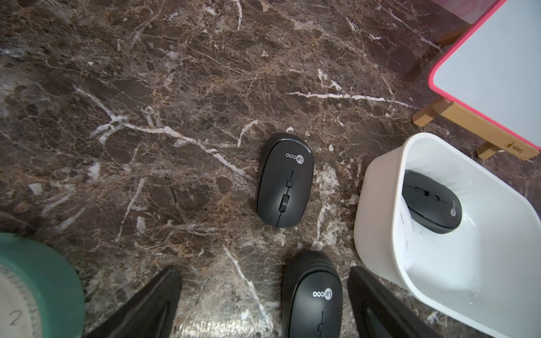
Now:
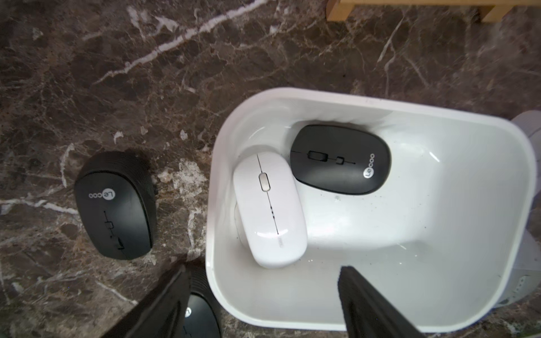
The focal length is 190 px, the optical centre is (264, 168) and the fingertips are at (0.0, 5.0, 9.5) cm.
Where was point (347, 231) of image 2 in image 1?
[427, 264]
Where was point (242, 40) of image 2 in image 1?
[371, 112]
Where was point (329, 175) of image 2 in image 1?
[427, 206]
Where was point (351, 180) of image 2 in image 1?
[442, 214]
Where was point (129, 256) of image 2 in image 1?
[279, 223]
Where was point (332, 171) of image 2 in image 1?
[430, 204]
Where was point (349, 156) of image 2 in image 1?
[442, 197]
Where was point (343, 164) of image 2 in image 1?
[438, 201]
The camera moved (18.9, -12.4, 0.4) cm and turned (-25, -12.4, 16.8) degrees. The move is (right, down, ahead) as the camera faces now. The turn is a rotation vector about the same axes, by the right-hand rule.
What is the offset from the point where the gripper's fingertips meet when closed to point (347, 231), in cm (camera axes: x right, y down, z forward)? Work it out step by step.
In image 1: (427, 264)
Lens distortion: small
With the camera's turn undone = (427, 264) rotated by (25, 12.4, -16.8) degrees = (512, 122)
Disparity in x = 512 - 347 = 165 px
Pixels from centre = 512 - 264 = 248 px
Depth = (focal length * move right - pixels from centre * move ahead) / disparity = (190 * 18.9 - 248 * 0.4) / 165 = (3591 - 99.2) / 165 = 3491.8 / 165 = 21.2 cm
Right of the camera ~ 9.4 cm
Down from the camera ~ 6.6 cm
From the fingertips = (right, down, depth) - fingertips = (9.4, 6.6, 21.2) - (0.0, 5.0, 9.5) = (9.4, 1.6, 11.7) cm
Between the fingers? no
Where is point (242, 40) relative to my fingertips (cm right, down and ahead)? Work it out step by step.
In image 1: (371, 112)
Lens distortion: small
With the camera's turn undone = (371, 112) rotated by (25, 12.4, -16.8) degrees = (440, -86)
Disparity in x = 440 - 242 = 198 px
Pixels from centre = 440 - 264 = 176 px
Depth = (focal length * move right - pixels from centre * move ahead) / disparity = (190 * 18.9 - 176 * 0.4) / 198 = (3591 - 70.4) / 198 = 3520.6 / 198 = 17.8 cm
Right of the camera ~ -2.1 cm
Down from the camera ~ -11.3 cm
From the fingertips = (right, down, depth) - fingertips = (-2.1, -11.3, 17.8) - (0.0, 5.0, 9.5) = (-2.1, -16.3, 8.3) cm
Between the fingers? no
